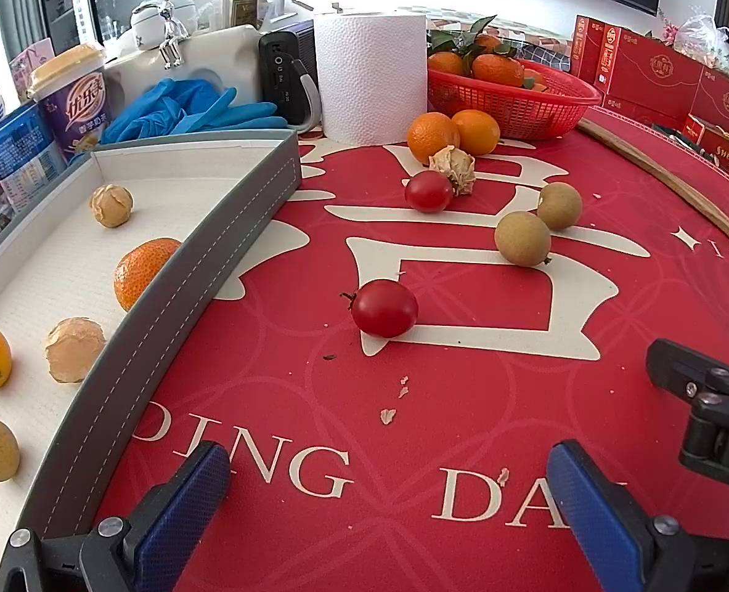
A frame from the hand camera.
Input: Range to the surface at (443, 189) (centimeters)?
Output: The camera is 18.5 cm from the surface at (443, 189).
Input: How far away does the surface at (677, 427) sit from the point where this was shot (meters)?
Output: 0.103 m or so.
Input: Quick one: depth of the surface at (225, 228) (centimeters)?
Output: 15.7 cm from the camera.
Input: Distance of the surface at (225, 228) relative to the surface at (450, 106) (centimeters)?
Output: Close to 20.8 cm.
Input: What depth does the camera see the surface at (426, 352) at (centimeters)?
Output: About 13.5 cm from the camera.
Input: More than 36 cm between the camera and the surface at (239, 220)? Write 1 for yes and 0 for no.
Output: 0
